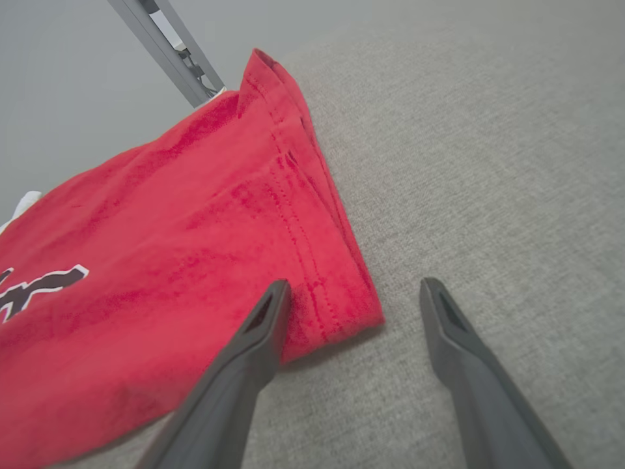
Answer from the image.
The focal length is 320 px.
Given 30 centimeters, is point (277, 252) nearer the camera than that?
yep
Given 33 centimeters, is point (245, 144) nearer the camera than that?
yep
Given 30 centimeters, is point (231, 303) nearer the camera than that?
yep
Given 13 centimeters, is point (516, 189) nearer the camera than that?
yep
Given 3 centimeters, is point (558, 400) nearer the camera than that?
nope
Given 40 centimeters, is point (39, 163) nearer the camera than that?
nope
I need to know: is point (462, 260) over 20 centimeters from the camera?
nope
